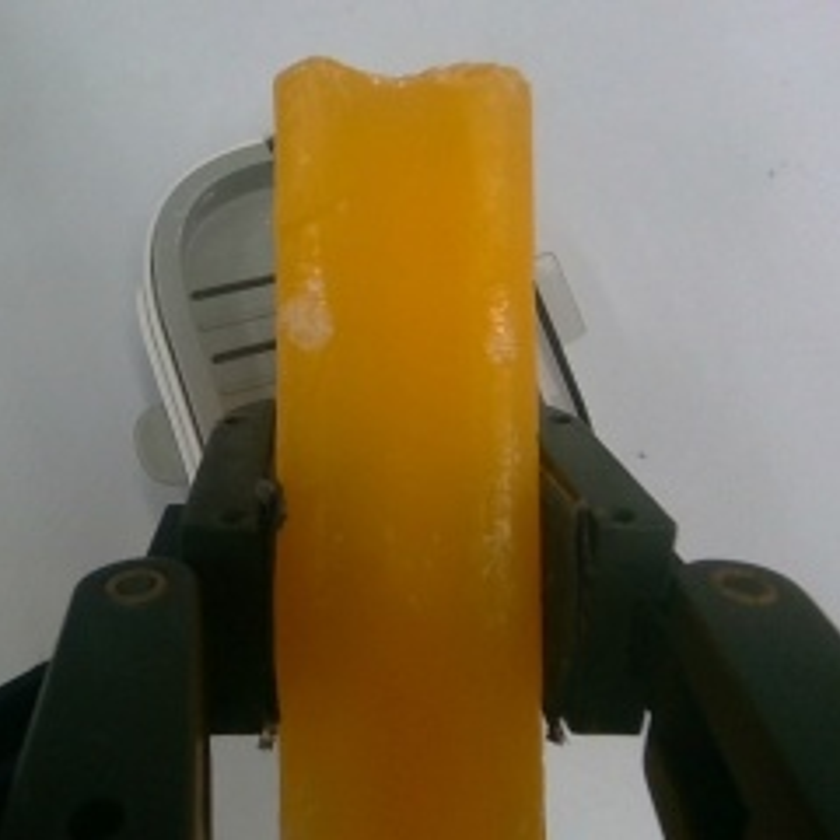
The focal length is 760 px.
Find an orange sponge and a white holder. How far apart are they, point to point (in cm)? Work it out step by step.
Orange sponge: pixel (411, 400), depth ≈ 8.2 cm
White holder: pixel (201, 323), depth ≈ 17.1 cm
Offset across the image ≈ 4.2 cm
Depth offset = 17.1 - 8.2 = 8.9 cm
Straight-line distance = √(offset across the image² + depth offset²) = √(4.2² + 8.9²) = 9.8 cm
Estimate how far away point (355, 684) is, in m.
0.082
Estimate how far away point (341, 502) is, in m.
0.082
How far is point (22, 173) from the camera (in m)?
0.226
